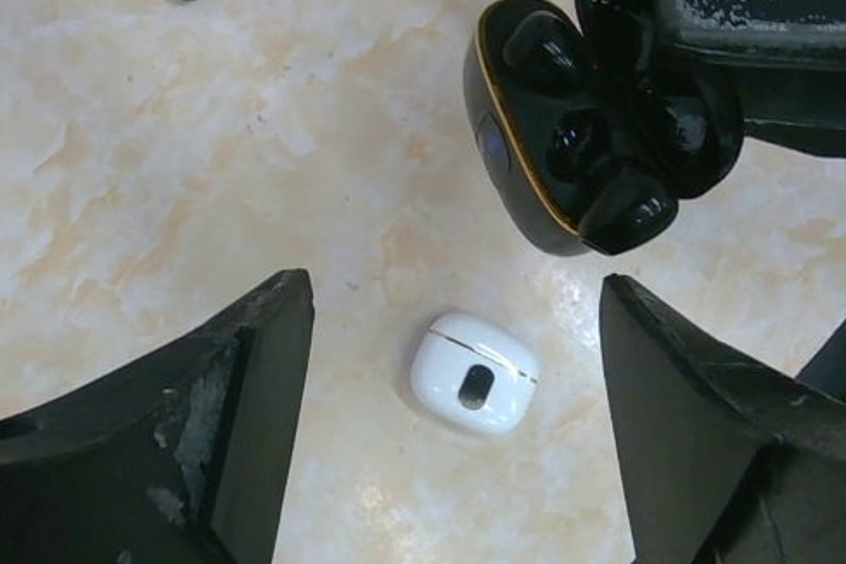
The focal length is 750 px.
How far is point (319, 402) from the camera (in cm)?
32.7
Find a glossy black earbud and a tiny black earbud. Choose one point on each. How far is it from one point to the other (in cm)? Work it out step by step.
Glossy black earbud: at (547, 51), depth ≈ 14.7 cm
Tiny black earbud: at (576, 153), depth ≈ 14.7 cm
Offset across the image ≈ 2.1 cm
Depth offset = 14.7 - 14.7 = 0.0 cm
Straight-line distance = sqrt(offset across the image^2 + depth offset^2) = sqrt(2.1^2 + 0.0^2) = 2.1 cm
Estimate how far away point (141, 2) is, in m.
0.349
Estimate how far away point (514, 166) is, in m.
0.150
